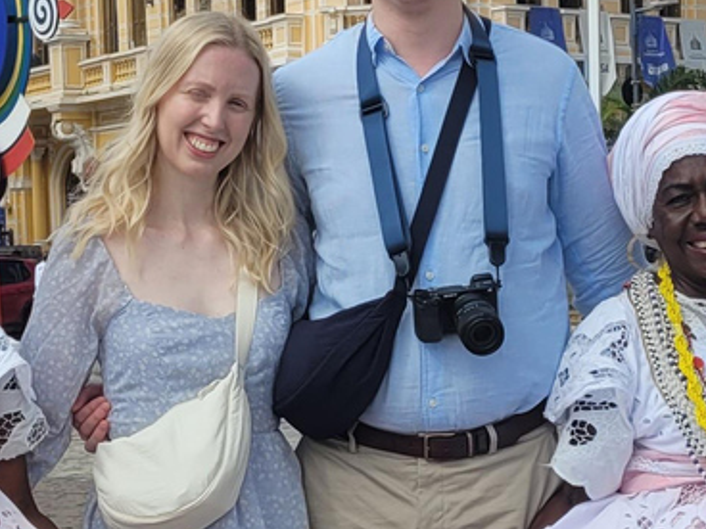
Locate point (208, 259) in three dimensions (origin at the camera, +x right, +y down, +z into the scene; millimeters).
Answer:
(-320, -11, 3489)

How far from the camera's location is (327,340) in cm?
338

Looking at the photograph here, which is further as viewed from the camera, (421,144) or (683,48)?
(683,48)

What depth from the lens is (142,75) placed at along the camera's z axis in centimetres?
355

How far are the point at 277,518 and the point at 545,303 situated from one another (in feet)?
2.50

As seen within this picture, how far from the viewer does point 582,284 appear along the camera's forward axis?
12.2 ft

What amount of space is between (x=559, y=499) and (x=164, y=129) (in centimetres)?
117

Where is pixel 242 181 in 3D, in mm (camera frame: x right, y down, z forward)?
(-248, -187, 3536)

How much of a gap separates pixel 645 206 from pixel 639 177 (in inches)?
2.5

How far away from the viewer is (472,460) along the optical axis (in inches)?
138

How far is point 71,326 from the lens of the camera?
133 inches

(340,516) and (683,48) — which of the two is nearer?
(340,516)

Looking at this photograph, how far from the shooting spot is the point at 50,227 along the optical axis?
104 ft

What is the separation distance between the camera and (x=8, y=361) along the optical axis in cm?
318

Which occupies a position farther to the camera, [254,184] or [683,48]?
[683,48]

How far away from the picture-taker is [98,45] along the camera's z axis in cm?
3024

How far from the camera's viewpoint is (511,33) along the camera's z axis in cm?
376

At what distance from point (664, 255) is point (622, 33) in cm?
2271

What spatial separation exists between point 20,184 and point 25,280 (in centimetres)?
1110

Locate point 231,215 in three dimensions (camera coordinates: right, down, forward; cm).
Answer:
(-27, -11, 352)

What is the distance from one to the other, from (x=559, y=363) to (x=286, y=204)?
2.34 feet
